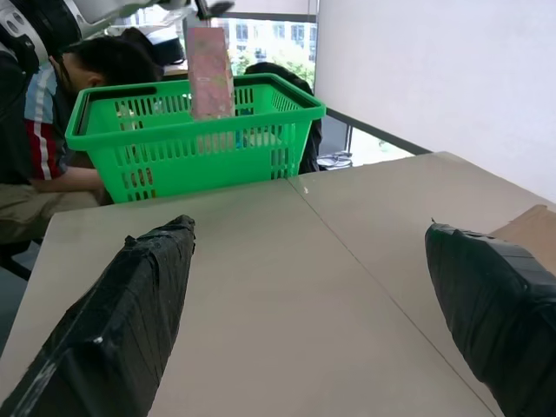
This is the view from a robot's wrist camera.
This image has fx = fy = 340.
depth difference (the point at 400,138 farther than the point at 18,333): 70.8 cm
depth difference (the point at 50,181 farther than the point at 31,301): 54.6 cm
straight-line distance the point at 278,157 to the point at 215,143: 11.9 cm
